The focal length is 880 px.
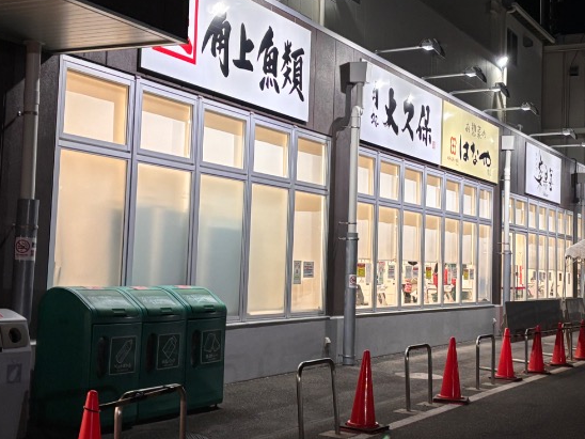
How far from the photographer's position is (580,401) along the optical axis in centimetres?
1235

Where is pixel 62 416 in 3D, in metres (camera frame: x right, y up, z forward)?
(-2.34, -2.00, 9.27)

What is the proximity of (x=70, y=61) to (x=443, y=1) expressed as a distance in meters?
21.3

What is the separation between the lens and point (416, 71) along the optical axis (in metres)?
20.8

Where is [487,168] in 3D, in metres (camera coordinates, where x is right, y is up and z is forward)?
(5.28, 1.39, 23.68)

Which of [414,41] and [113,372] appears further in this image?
[414,41]

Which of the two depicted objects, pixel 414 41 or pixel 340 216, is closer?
pixel 340 216

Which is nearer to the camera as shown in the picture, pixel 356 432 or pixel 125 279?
pixel 356 432

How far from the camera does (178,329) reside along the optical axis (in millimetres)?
10376

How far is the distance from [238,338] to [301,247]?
2739 mm

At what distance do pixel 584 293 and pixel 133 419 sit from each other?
2535 cm

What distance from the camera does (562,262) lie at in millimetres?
31927

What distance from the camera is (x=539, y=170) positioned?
28.6m

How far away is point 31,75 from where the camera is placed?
10.00 meters

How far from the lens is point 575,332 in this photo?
25106mm

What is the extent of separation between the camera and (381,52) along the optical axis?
18785 mm

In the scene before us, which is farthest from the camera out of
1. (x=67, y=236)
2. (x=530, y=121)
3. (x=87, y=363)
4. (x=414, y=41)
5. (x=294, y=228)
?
(x=530, y=121)

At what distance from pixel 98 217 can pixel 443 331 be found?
11414mm

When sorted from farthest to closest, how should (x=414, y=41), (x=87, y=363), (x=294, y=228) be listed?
(x=414, y=41), (x=294, y=228), (x=87, y=363)

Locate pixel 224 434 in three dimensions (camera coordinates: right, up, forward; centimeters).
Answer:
(-72, -230, 964)

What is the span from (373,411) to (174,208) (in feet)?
15.0

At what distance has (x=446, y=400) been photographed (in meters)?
11.7

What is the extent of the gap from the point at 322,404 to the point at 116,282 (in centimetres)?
313
